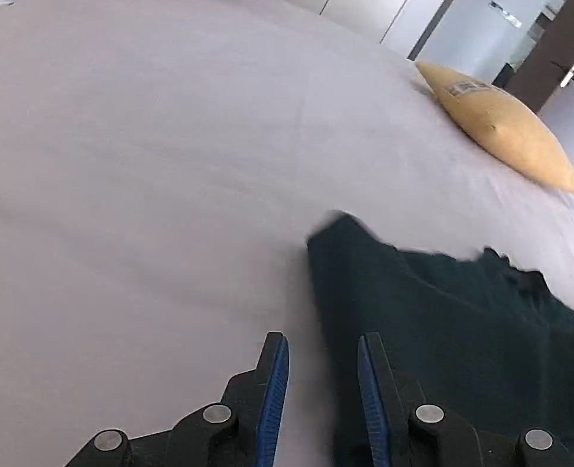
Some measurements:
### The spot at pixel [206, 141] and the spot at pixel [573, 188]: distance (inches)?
42.3 inches

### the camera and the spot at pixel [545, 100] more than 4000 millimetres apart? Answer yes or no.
No

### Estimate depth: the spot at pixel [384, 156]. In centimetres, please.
53.8 centimetres

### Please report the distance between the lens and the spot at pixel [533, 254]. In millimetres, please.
529 millimetres

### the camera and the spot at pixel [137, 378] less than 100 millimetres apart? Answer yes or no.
No

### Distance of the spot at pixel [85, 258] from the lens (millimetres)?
236 millimetres

